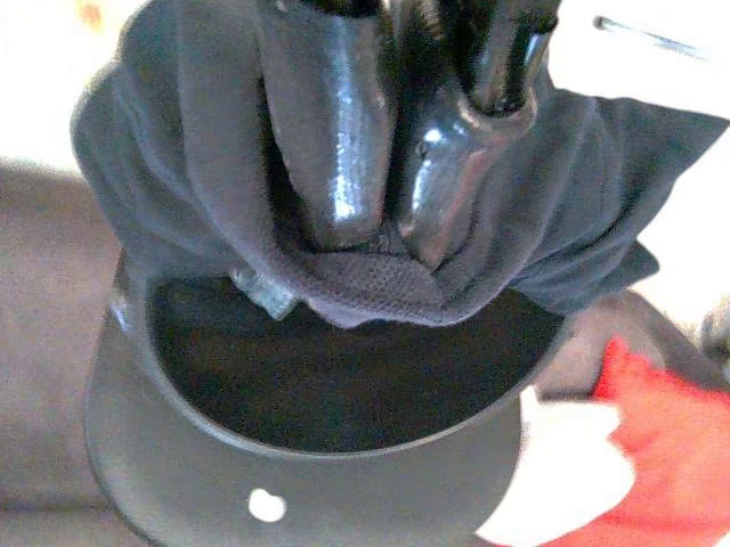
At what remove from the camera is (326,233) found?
0.07 m

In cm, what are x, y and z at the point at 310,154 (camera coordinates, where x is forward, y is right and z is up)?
(6.1, -0.7, 1.5)

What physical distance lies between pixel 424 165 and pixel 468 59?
14 millimetres

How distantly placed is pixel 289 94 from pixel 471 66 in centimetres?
2.3

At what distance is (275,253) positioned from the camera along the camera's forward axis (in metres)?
0.07

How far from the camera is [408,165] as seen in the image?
0.211ft

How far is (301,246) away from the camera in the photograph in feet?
0.24

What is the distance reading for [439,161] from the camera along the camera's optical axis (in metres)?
0.06

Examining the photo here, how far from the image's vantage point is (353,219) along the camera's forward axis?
2.64 inches

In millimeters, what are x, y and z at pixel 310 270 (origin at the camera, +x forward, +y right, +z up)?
(71, -8, 0)

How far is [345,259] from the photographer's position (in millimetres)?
72

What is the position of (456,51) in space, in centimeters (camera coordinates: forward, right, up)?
(5.8, 1.2, 2.7)

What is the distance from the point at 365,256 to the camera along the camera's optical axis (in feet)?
0.24

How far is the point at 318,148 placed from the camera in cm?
6.0
